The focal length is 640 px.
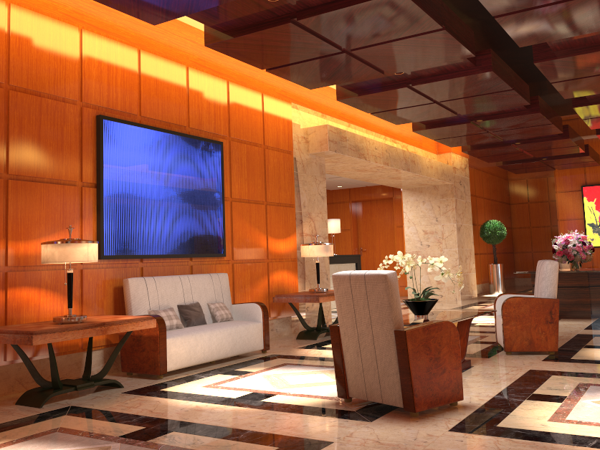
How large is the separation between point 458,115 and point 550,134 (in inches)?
104

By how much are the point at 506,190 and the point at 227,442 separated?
1869 cm

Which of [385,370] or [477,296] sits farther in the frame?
[477,296]

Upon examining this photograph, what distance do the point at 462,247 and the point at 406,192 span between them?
1877 millimetres

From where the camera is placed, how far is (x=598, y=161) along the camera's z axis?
54.6 feet

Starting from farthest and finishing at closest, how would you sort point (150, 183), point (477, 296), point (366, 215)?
point (366, 215) → point (477, 296) → point (150, 183)

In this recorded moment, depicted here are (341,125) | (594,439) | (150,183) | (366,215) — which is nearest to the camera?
(594,439)

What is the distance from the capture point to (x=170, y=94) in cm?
728

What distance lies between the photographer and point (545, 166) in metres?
16.8

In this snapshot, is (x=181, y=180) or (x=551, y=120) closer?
(x=181, y=180)

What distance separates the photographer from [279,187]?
9.18 metres

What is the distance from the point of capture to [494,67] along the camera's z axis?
26.0 ft

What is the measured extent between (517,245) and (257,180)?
1458cm

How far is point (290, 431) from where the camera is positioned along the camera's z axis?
158 inches

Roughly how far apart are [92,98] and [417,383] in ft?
13.8

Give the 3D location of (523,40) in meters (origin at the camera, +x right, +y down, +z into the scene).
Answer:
(2.36, -1.95, 6.69)

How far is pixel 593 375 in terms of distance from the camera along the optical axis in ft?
18.1

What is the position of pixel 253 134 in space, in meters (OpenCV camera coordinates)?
(-0.64, -1.25, 8.68)

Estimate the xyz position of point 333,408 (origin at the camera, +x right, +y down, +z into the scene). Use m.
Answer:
(0.24, 1.30, 4.57)

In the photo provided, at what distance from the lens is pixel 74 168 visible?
19.9 feet

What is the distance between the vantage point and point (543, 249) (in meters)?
20.6

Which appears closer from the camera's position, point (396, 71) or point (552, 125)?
point (396, 71)

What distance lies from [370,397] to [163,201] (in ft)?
11.6
